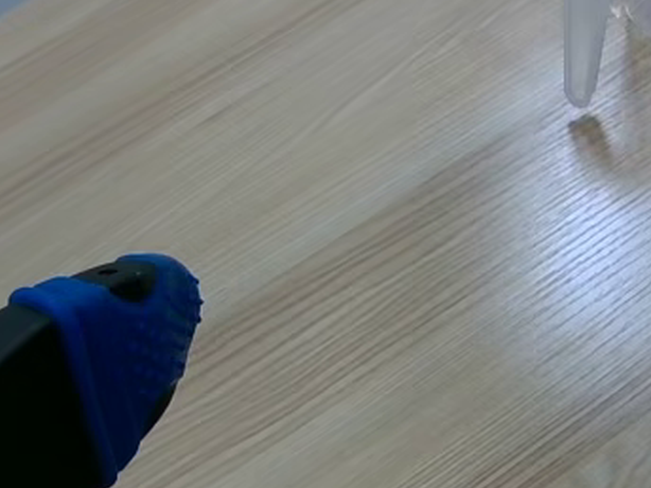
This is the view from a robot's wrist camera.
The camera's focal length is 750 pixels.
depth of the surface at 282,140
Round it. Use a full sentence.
The camera sees the surface at 282,140 at a depth of 44 centimetres.
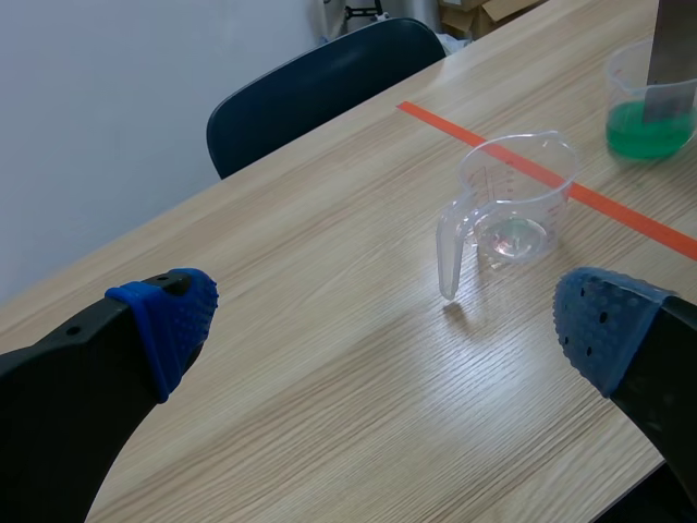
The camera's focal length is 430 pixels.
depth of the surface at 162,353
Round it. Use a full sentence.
The camera sees the surface at 162,353 at a depth of 9 centimetres.
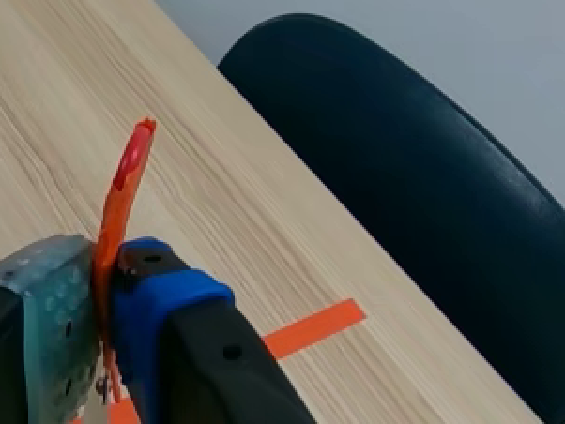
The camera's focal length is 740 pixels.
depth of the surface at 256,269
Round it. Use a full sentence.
The camera sees the surface at 256,269 at a depth of 55 centimetres.
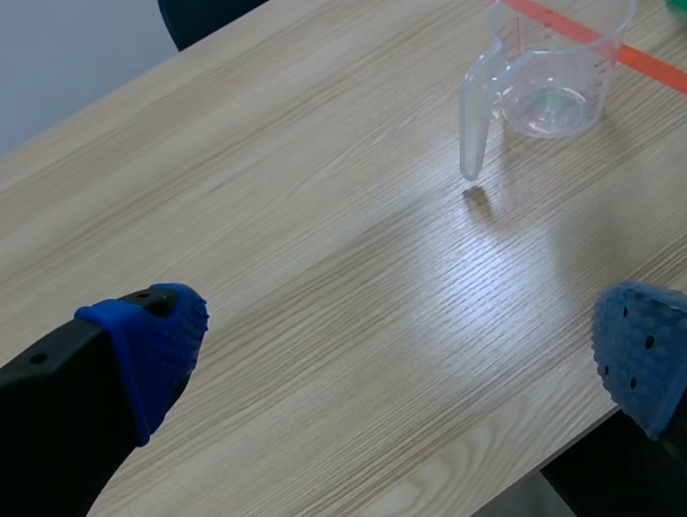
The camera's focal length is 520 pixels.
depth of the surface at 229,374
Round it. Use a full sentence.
The camera sees the surface at 229,374 at a depth of 35 centimetres.
